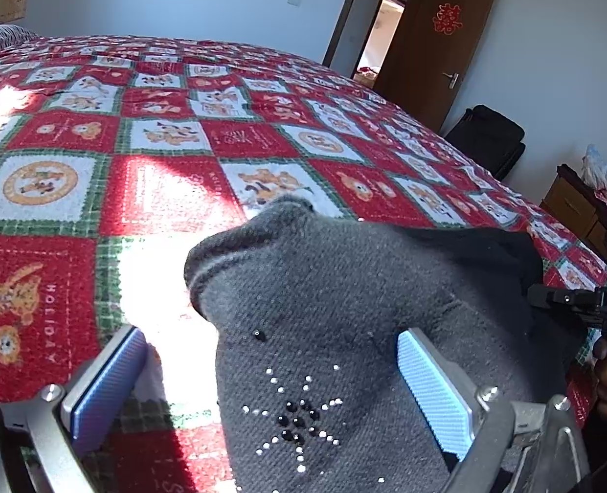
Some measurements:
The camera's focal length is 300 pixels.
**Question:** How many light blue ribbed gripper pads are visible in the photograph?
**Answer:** Two pads

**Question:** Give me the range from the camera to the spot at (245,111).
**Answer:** approximately 36.1 centimetres

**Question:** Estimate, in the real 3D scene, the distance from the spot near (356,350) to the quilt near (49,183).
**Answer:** approximately 19.3 centimetres

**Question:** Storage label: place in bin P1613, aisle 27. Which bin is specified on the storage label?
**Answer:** The label specifies bin P1613.

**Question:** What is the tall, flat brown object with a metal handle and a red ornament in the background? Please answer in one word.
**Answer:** Door

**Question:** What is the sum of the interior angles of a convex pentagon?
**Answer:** The interior angles of a convex pentagon sum to 540 degrees.

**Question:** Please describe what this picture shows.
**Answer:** A gripper is positioned around a dark grey garment decorated with studs, which lies on a bed covered with a red, white and green patterned blanket in a bedroom.

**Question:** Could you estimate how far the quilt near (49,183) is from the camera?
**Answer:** approximately 13.2 centimetres

